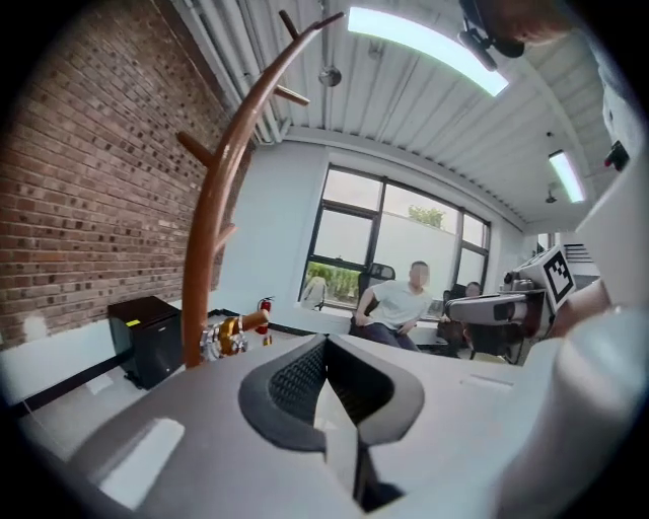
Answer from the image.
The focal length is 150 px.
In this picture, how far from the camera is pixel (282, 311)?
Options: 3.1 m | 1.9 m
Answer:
1.9 m
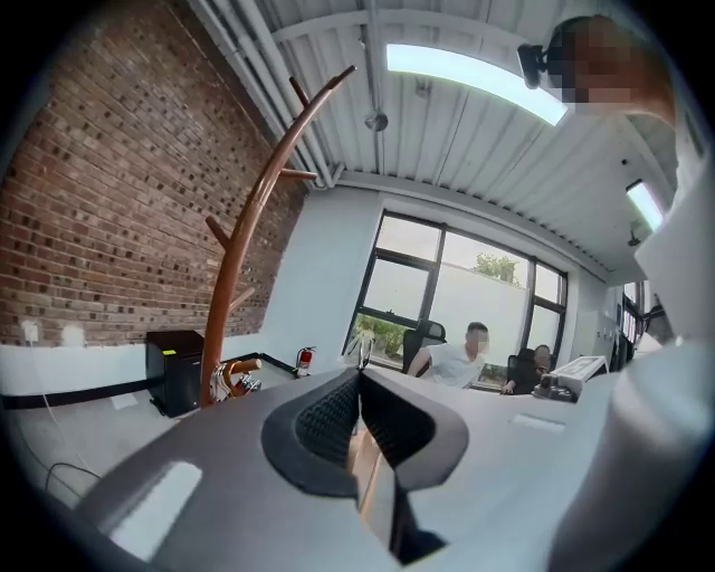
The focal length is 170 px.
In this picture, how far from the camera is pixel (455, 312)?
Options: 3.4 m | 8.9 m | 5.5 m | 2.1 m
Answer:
2.1 m
